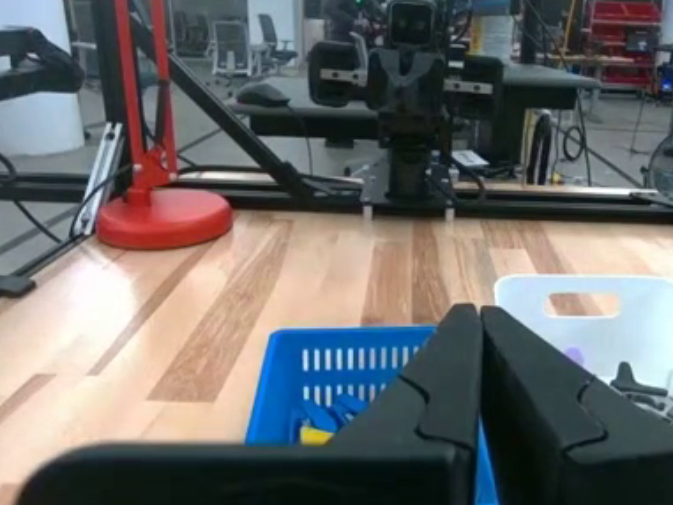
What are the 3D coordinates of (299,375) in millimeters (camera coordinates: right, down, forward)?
(-22, 77, 371)

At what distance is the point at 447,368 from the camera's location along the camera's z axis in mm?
76

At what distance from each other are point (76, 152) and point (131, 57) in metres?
3.508

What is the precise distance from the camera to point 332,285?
55.9 centimetres

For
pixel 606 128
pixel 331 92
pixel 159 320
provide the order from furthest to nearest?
pixel 606 128
pixel 331 92
pixel 159 320

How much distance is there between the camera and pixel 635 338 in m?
0.386

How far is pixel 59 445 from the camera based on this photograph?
1.199 ft

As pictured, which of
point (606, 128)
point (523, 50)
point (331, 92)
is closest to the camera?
point (331, 92)

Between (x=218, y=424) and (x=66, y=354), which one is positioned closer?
(x=218, y=424)

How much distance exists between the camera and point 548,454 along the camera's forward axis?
2.39 inches

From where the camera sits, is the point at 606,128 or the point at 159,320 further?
the point at 606,128

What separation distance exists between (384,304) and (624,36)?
4.100 meters

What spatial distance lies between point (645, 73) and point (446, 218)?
387.6 centimetres

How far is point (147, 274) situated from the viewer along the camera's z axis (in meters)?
0.588

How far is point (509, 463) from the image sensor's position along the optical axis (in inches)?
3.06

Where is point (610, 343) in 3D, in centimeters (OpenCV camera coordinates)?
(19.7, 6.6, 39.0)

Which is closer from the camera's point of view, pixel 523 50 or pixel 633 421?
pixel 633 421

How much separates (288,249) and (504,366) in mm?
567

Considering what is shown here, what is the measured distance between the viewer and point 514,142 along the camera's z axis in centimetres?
139.7

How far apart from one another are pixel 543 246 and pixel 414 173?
19.6 centimetres

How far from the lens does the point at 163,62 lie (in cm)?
67.0

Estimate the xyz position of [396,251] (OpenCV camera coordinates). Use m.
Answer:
(0.068, -0.001, 0.636)

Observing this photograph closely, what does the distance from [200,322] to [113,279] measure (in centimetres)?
13.0
